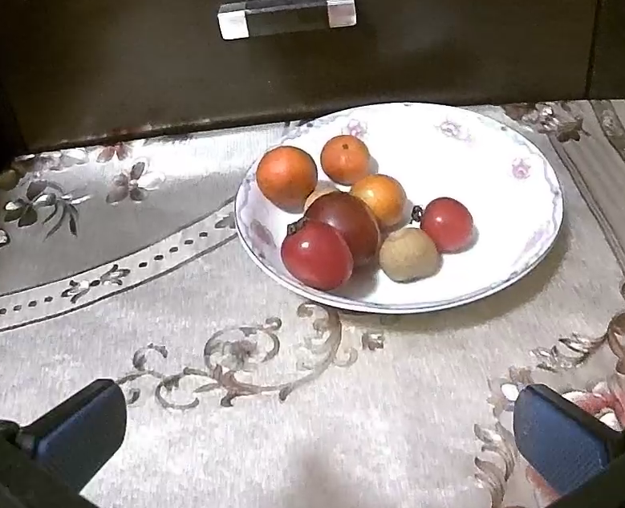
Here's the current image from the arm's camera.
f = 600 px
What's the distance to the point at (x=555, y=147) from the camera position, in millimeters? Answer in JSON.

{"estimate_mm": 384}

Distance of the point at (x=516, y=192) relative to the dull tan round fruit near (x=408, y=254), in millimeters? Answer in JSON.

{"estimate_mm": 88}

Do you think the point at (x=578, y=371) or the point at (x=516, y=192) is closer to the camera? Answer in JSON.

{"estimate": "point at (x=578, y=371)"}

Give the range difference of the point at (x=98, y=1) relative to the point at (x=539, y=298). (in millimeters) Answer in JSON.

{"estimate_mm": 69}

What is the Euclidean distance between the point at (x=539, y=298) and the point at (x=279, y=6), in millimeters? Answer in JSON.

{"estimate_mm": 237}

Which of the two, the point at (x=279, y=6) or the dull tan round fruit near (x=408, y=254), is further from the camera? Answer in JSON.

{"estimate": "point at (x=279, y=6)"}

What is the depth value of the point at (x=565, y=294), in millimeters? Answer in JSON.

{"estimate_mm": 291}

